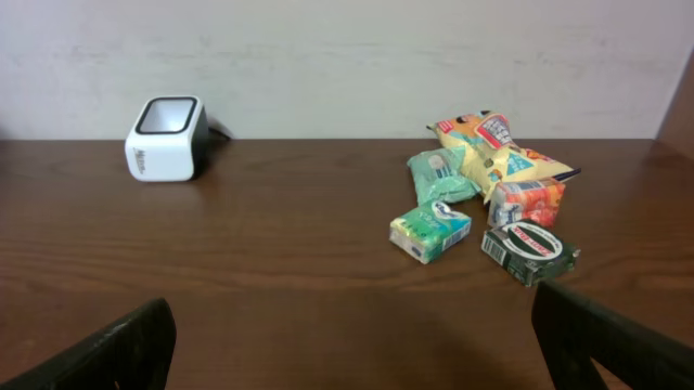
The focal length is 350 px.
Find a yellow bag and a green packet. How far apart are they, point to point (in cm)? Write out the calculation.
Yellow bag: at (497, 161), depth ≈ 43.2 cm
Green packet: at (432, 226), depth ≈ 35.2 cm
Gap across the image ≈ 12.4 cm
Depth gap = 43.2 − 35.2 = 8.0 cm
Distance = √(gap across the image² + depth gap²) = √(12.4² + 8.0²) = 14.8 cm
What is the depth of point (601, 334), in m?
0.069
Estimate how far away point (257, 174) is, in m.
0.505
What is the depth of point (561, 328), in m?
0.080
